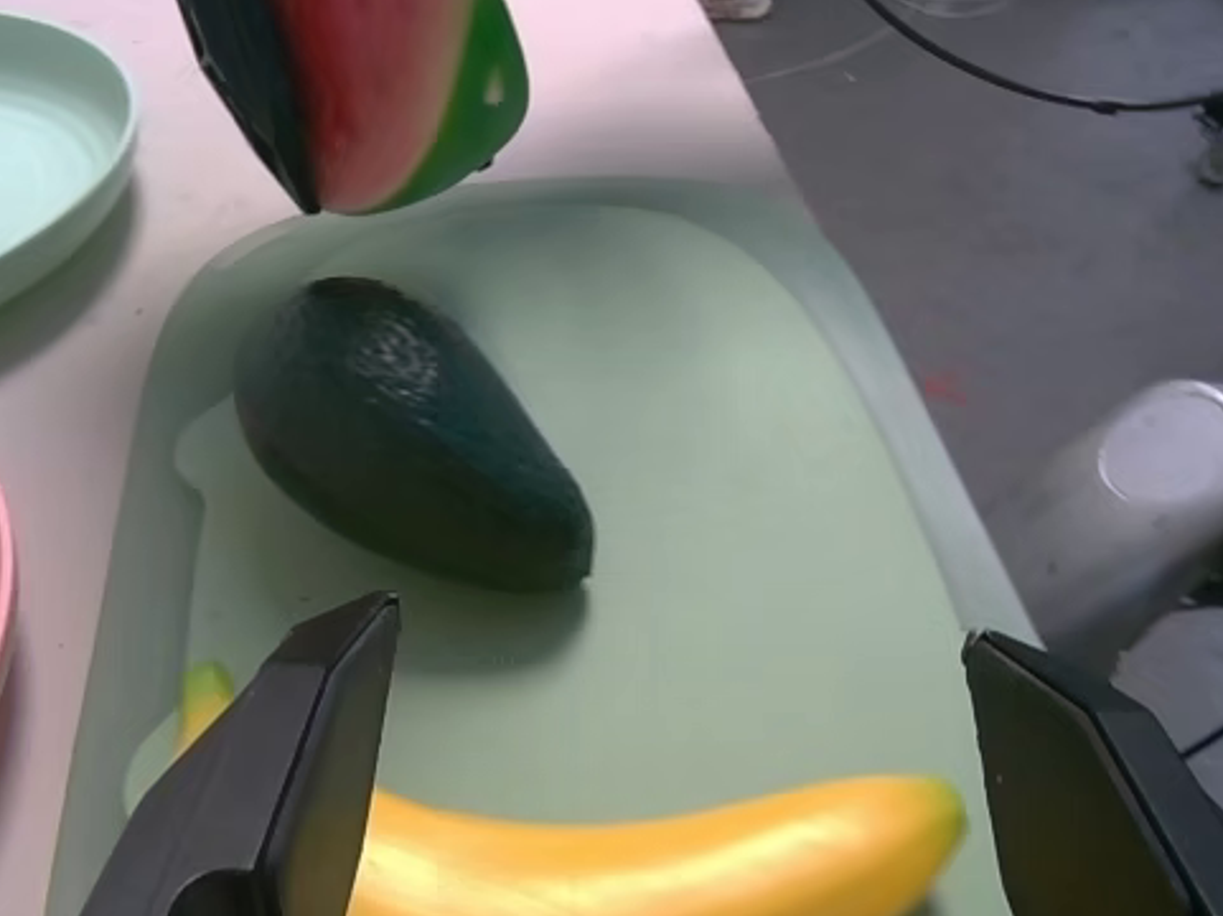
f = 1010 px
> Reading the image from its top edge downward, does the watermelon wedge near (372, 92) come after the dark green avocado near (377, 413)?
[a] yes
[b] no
[b] no
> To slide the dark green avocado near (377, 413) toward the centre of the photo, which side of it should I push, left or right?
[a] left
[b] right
[a] left
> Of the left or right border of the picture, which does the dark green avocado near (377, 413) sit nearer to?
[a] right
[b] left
[b] left
